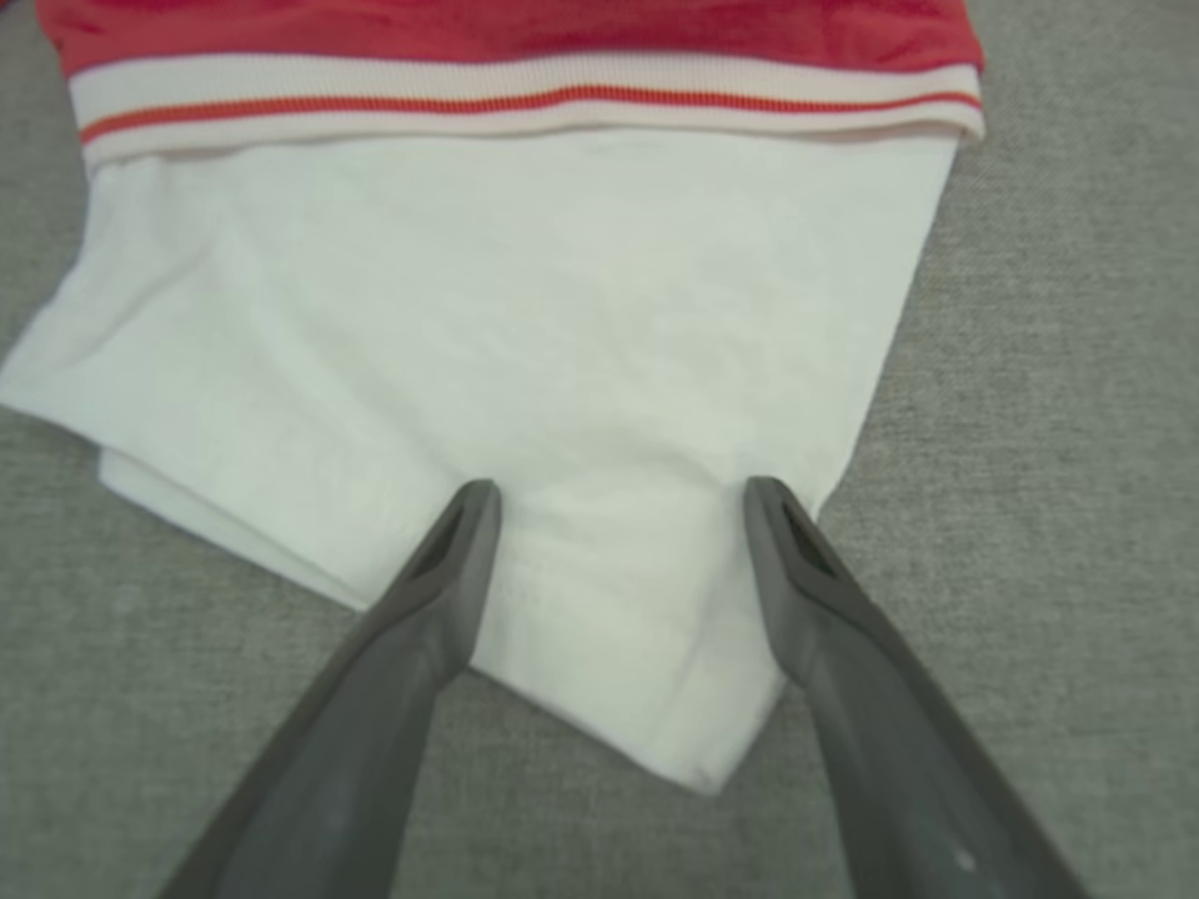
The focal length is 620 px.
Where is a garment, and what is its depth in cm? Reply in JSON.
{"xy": [384, 314], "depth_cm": 10.3}
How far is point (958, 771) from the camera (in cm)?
6.0
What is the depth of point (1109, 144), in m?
0.119
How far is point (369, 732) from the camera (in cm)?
6.5
